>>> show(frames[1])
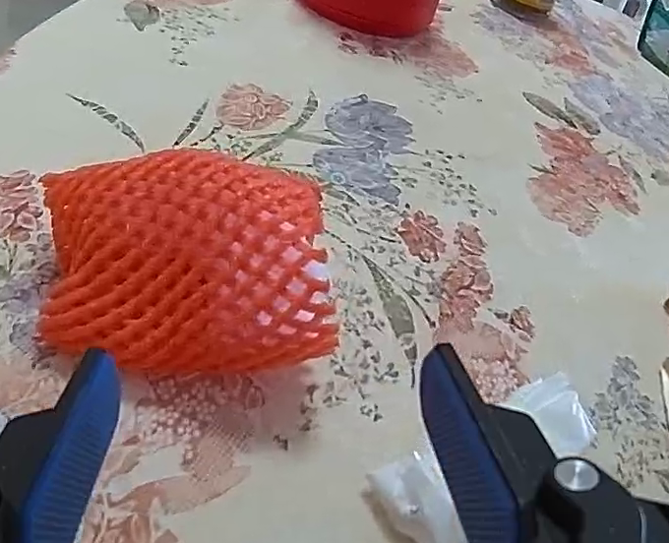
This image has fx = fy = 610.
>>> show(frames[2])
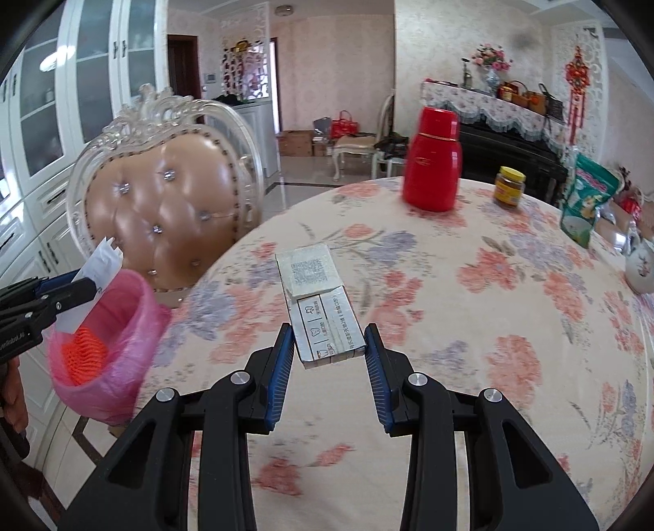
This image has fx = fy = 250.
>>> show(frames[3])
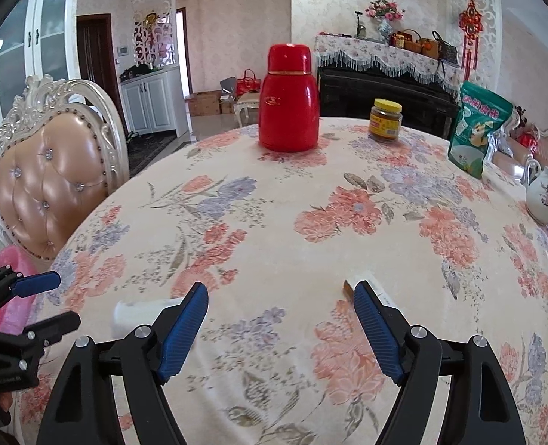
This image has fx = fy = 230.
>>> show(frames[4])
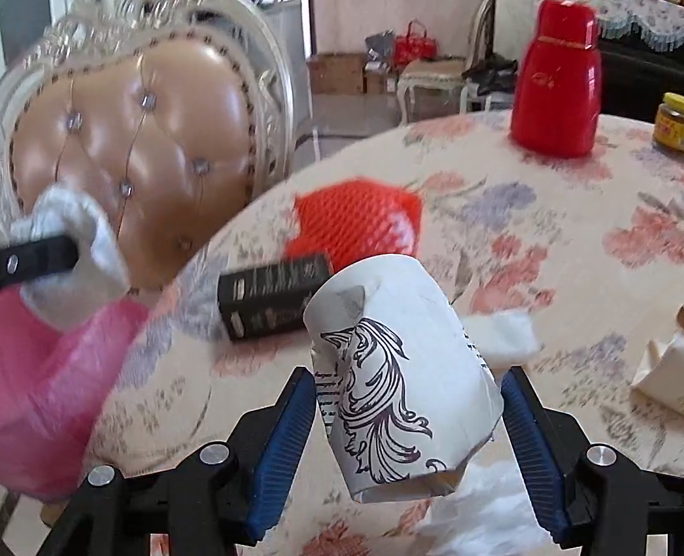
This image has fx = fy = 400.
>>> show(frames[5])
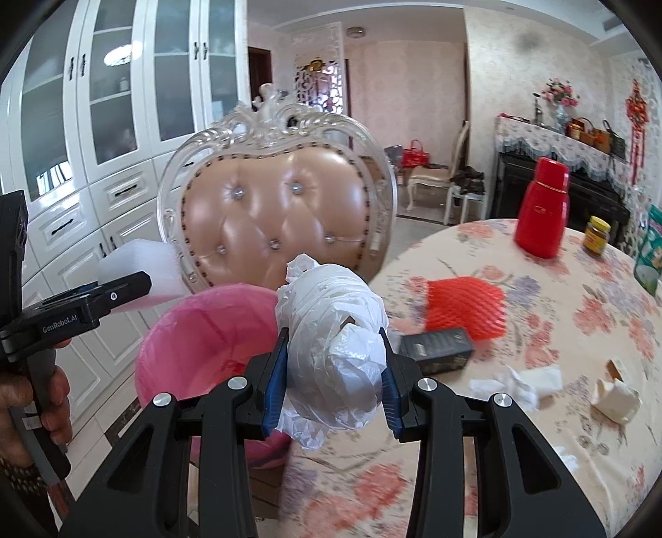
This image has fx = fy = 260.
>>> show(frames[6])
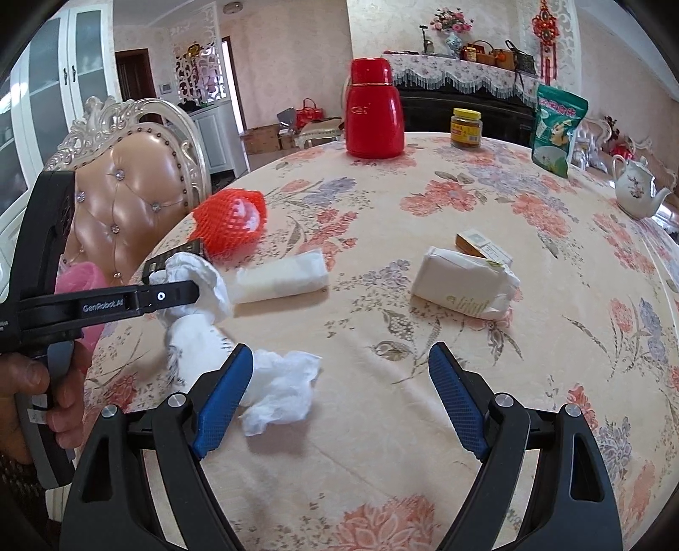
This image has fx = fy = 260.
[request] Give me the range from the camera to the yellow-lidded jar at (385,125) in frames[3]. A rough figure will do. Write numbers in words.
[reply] Fifty centimetres
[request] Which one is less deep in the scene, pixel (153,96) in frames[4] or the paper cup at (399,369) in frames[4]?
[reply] The paper cup at (399,369) in frames[4]
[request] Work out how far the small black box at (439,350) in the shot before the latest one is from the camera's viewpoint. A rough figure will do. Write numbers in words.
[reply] Twenty-five centimetres
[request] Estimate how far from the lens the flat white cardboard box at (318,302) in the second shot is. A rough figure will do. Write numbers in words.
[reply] Thirteen centimetres
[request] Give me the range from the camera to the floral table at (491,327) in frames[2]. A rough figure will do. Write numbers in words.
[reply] Twenty-nine centimetres
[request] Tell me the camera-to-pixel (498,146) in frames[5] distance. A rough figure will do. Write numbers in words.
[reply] One hundred sixty-eight centimetres
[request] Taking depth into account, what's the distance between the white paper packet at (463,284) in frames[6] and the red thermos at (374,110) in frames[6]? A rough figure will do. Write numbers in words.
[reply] Forty-four centimetres
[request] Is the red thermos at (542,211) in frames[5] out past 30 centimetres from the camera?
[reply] Yes
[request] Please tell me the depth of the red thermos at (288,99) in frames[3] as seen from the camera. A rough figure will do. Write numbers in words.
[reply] Forty-one centimetres
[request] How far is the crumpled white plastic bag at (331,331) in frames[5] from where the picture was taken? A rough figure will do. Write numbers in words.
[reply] Ten centimetres
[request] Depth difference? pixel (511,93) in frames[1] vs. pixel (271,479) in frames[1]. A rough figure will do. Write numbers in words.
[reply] Twenty-nine centimetres
